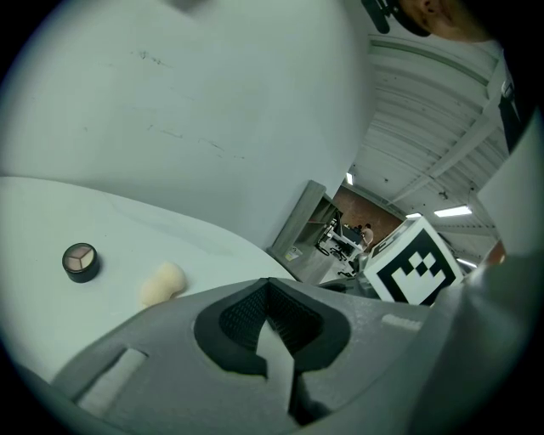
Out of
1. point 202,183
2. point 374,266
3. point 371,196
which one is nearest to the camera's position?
point 374,266

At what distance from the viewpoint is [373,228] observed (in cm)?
384.0

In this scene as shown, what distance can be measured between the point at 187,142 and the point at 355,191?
5.339 meters

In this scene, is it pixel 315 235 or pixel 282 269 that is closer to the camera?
pixel 282 269

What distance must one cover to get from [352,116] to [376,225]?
14.418ft

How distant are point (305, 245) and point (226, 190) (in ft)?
4.110

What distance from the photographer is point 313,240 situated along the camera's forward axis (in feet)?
5.140

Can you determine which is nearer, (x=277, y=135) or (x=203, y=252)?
(x=203, y=252)

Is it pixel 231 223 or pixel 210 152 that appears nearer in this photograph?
pixel 210 152

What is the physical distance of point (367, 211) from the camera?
4013 millimetres

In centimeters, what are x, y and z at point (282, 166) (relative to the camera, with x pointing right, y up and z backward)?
(6.2, 24.7, -61.7)

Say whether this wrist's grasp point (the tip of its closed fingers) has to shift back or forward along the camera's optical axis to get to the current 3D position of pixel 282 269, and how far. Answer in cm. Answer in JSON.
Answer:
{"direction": "forward", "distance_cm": 19.3}

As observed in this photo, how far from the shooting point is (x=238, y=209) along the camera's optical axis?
0.566m

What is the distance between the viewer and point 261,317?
0.089 meters

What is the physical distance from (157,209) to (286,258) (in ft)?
3.151

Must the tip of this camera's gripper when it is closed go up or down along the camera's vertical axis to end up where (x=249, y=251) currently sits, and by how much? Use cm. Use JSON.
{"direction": "down", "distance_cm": 3.3}

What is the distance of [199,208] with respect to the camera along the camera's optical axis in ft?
1.393

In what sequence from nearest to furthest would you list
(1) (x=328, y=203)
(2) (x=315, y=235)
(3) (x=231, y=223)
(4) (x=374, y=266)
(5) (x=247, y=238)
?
(4) (x=374, y=266), (3) (x=231, y=223), (5) (x=247, y=238), (1) (x=328, y=203), (2) (x=315, y=235)

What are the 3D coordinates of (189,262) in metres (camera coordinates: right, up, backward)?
(-0.134, -0.077, -0.188)

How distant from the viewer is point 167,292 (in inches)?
4.26

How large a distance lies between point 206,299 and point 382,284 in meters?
0.113

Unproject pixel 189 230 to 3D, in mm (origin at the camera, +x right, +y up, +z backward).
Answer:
(-177, -32, -252)

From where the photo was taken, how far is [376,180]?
3.434 meters

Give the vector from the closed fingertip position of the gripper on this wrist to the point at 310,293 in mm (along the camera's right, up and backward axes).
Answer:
(18, 3, 36)

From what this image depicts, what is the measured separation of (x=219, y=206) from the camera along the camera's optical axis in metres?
0.483

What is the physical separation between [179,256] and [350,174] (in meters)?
5.051

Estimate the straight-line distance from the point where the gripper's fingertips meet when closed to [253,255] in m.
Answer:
0.196
